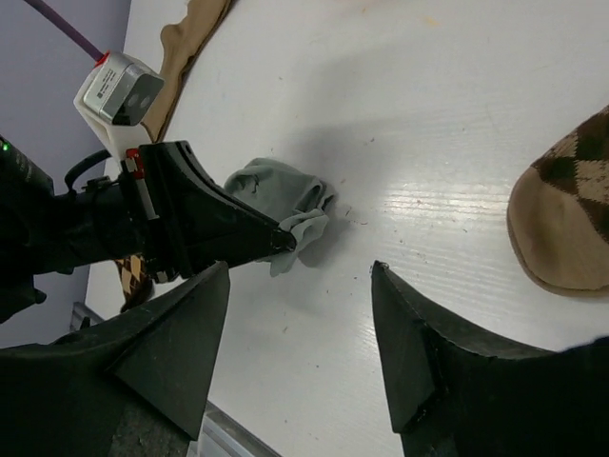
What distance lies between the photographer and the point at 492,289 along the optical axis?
22.8 centimetres

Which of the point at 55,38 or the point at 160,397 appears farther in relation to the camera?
the point at 55,38

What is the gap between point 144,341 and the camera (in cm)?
7.5

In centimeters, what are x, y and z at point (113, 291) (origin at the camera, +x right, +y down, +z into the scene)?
(-33.7, 11.0, 63.0)

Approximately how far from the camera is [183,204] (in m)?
0.27

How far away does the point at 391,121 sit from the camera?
29.1 centimetres

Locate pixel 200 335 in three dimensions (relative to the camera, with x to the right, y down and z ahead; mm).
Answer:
(-33, 32, 111)

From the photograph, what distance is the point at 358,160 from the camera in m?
0.31

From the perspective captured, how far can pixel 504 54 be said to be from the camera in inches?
9.36

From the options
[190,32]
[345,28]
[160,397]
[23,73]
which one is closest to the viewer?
[160,397]

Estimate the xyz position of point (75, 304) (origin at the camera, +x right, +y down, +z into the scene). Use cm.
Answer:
(-48.1, 15.7, 75.3)

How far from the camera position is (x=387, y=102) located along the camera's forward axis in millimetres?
295

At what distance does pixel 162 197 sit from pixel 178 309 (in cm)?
18.2

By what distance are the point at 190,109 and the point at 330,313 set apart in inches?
14.10

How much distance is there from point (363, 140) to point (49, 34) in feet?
2.32

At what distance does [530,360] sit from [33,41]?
0.89m

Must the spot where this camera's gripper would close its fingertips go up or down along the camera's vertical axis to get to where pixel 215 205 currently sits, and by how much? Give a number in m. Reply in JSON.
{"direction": "up", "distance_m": 0.034}

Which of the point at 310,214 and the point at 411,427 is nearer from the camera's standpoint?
the point at 411,427

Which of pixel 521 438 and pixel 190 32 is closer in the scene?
pixel 521 438

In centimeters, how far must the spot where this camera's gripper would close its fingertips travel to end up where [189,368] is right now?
5.9

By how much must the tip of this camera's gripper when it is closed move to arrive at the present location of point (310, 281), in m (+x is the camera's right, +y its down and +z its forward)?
(0.004, 0.029, 0.181)

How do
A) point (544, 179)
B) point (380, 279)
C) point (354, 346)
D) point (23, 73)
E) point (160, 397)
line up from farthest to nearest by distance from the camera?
point (23, 73)
point (354, 346)
point (544, 179)
point (380, 279)
point (160, 397)

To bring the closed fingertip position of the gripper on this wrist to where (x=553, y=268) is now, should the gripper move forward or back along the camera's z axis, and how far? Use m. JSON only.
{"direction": "forward", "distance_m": 0.042}

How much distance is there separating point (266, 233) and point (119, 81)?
0.466ft

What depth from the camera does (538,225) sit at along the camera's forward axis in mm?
199

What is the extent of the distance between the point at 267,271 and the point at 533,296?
0.762 ft

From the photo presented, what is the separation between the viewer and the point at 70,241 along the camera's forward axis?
269 millimetres
